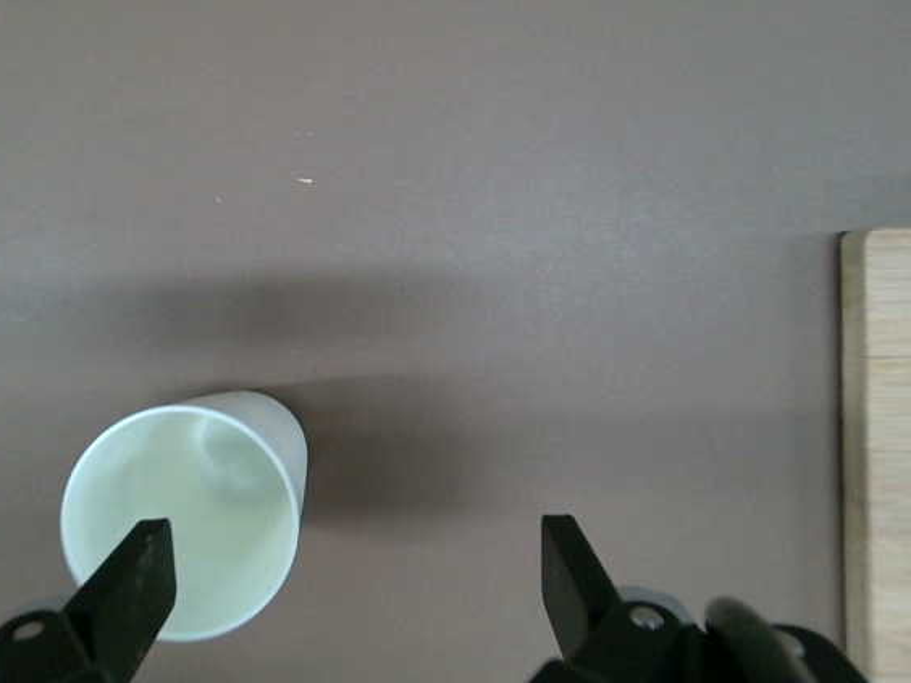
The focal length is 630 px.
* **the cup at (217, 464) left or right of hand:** left
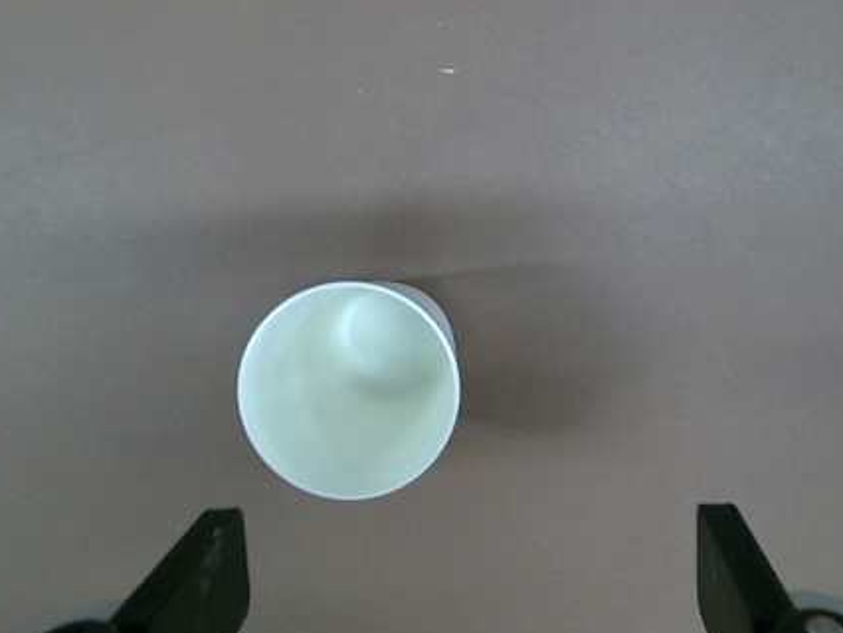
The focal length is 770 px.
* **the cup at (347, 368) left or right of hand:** left
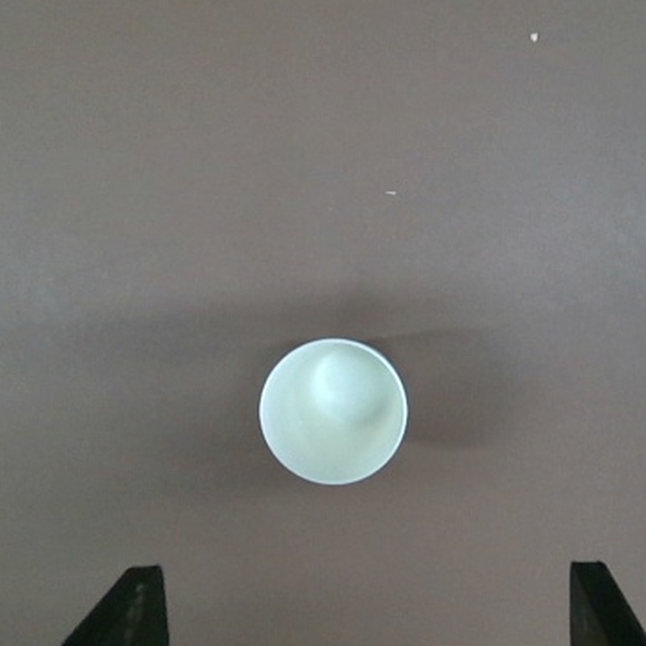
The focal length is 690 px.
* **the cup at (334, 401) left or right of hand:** left
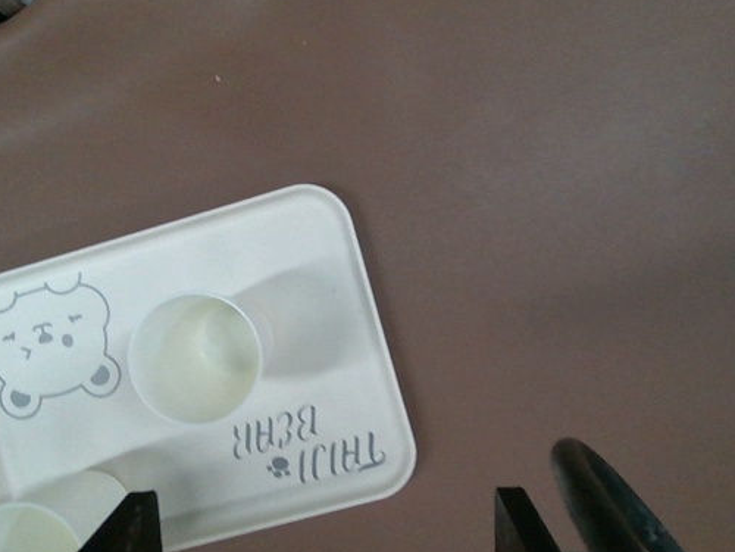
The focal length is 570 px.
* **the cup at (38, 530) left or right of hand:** left
